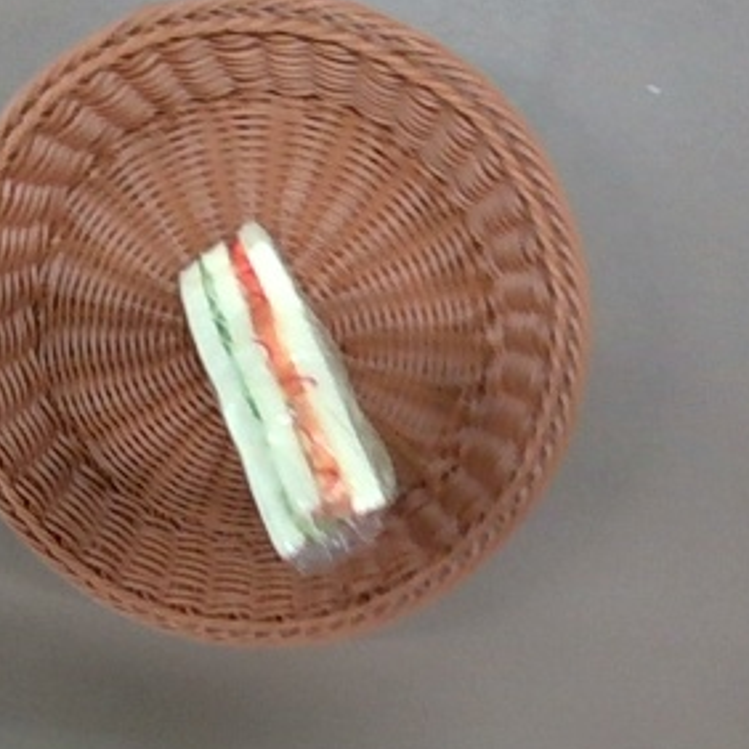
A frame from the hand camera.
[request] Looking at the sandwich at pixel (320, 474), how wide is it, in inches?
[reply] 2.2 inches
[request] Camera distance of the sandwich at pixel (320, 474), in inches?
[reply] 16.3 inches
